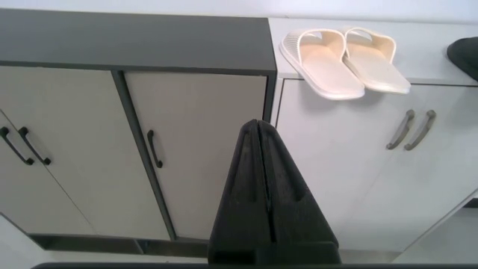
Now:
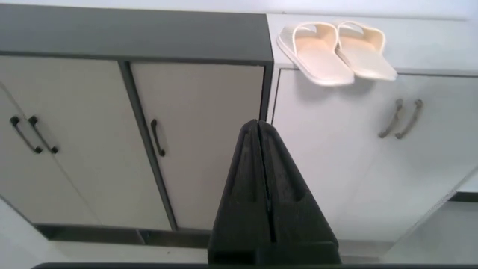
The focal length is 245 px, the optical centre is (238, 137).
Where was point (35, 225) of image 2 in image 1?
[30, 235]
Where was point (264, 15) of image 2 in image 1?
[266, 19]
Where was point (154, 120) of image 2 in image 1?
[151, 131]
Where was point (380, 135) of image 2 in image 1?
[389, 147]
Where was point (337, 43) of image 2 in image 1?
[345, 51]
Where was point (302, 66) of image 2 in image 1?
[309, 78]
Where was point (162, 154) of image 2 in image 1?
[159, 165]
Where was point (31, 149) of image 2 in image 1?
[23, 160]
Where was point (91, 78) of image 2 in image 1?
[83, 89]
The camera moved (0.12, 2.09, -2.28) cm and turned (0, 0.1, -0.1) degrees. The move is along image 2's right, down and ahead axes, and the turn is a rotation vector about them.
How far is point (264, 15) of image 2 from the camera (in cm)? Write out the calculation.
Match in image 1: (266, 19)
Lens distortion: small
With the camera's turn undone = (266, 19) rotated by (0, -0.1, 0.1) degrees = (266, 19)
Disparity in y = 19 - 15 = 4 px, too small to triangulate
Depth by eye ~ 50.1 cm
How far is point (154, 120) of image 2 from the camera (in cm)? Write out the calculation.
Match in image 1: (151, 131)
Lens distortion: small
With the camera's turn undone = (151, 131) rotated by (0, -0.1, 0.1) degrees = (151, 131)
Disparity in y = 131 - 120 = 11 px
Pixels from centre = 131 - 137 = -6 px
Depth = (focal length * move down - pixels from centre * move ahead) / disparity = (245 * 2.09 - (-6) * (-2.28)) / 11 = (512.05 - 13.68) / 11 = 498.37 / 11 = 45.3 cm
